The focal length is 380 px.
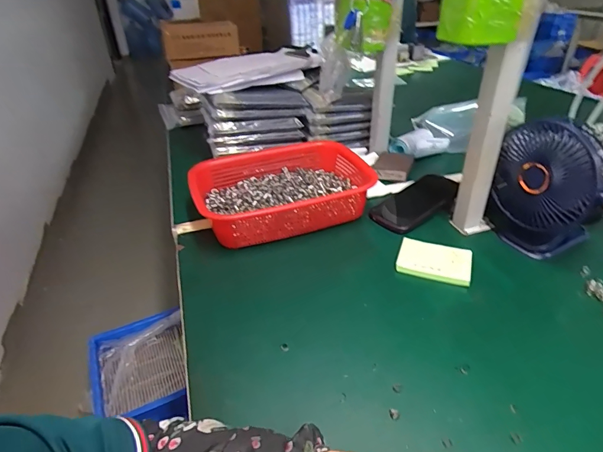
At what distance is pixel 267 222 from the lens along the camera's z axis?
570 millimetres

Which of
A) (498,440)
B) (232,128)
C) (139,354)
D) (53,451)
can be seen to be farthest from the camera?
(139,354)

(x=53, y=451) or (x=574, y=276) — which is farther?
(x=574, y=276)

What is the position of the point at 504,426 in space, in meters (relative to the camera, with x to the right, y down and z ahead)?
(0.190, 0.187, 0.356)

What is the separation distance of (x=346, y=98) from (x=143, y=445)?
2.396 feet

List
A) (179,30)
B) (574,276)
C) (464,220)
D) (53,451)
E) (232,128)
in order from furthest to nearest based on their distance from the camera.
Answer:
(179,30), (232,128), (464,220), (574,276), (53,451)

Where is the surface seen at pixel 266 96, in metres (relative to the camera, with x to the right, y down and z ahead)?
(-0.072, -0.265, 0.788)

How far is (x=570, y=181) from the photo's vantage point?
499mm

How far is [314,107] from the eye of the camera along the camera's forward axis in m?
0.776

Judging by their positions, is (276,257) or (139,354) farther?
(139,354)

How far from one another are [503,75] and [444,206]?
0.232 metres

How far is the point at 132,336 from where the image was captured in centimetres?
117.5

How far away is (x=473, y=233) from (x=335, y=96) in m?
0.397

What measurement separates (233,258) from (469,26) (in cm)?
42.3

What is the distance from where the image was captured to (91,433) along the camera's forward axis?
26.8 centimetres

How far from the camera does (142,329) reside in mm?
1194

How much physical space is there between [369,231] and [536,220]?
0.775 ft

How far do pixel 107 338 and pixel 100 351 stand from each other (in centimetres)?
4.6

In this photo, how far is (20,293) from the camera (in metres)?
1.628

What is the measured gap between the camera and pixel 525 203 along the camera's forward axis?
538 mm

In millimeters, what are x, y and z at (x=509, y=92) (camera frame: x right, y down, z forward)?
(274, -175, 499)

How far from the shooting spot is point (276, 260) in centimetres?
56.3

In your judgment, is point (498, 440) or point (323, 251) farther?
point (323, 251)
